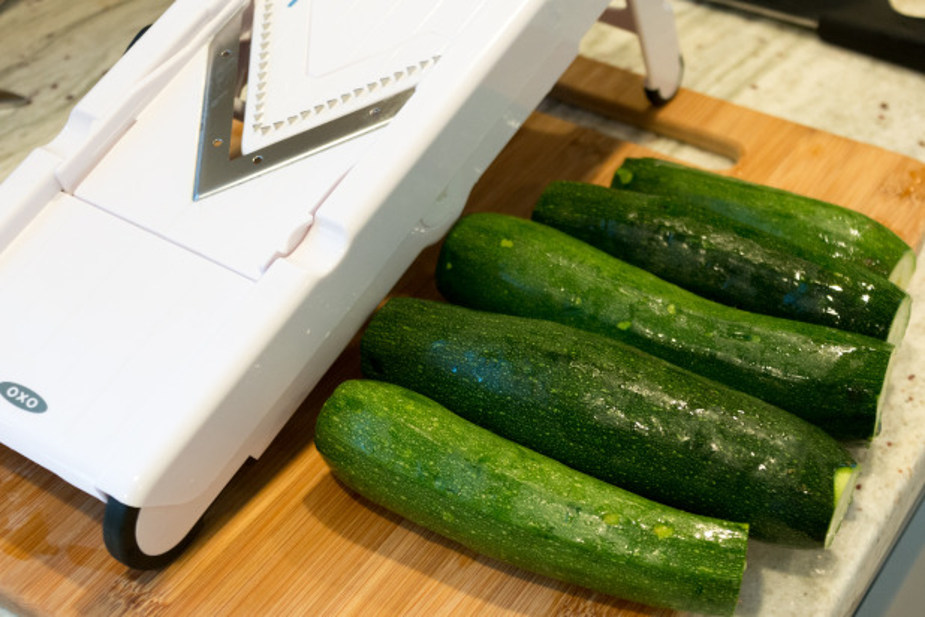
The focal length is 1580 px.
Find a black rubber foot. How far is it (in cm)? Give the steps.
Pixel: (129, 539)
Opposite edges: (104, 521), (172, 559)
Apparent span = √((172 - 104)² + (559 - 521)²) = 78 px
Real span ≈ 2.5 cm
Distance = focal length · real span / apparent span = 1580 · 2.5 / 78 = 50.6 cm
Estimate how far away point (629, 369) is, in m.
0.541
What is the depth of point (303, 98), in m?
0.573
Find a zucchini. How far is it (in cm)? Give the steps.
Pixel: (617, 415)
Opposite edges: (370, 325), (846, 500)
Apparent span = √((846 - 370)² + (500 - 325)²) = 507 px
Real span ≈ 17.2 cm
Distance = focal length · real span / apparent span = 1580 · 17.2 / 507 = 53.6 cm
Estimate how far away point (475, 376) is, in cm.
55.2
